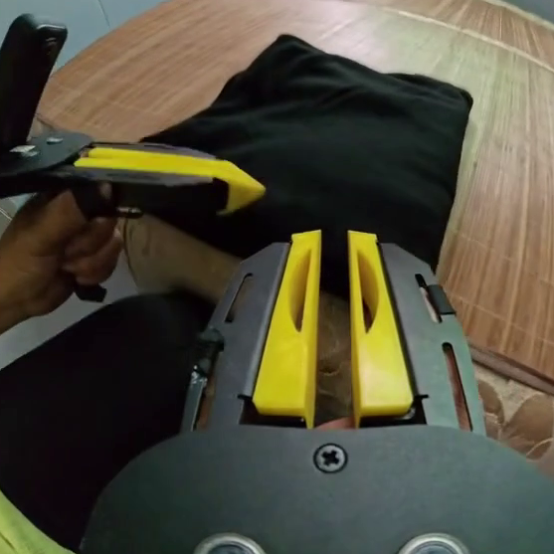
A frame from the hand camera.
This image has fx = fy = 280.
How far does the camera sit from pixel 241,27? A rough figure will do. roughly 491 mm
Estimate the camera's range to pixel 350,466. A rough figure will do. roughly 46 mm
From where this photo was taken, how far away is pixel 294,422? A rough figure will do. roughly 65 mm
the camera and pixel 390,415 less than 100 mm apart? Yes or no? yes
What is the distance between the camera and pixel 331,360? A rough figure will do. roughly 214 mm
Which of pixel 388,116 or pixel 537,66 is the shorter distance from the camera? pixel 388,116
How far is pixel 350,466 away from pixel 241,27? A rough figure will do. roughly 768 mm
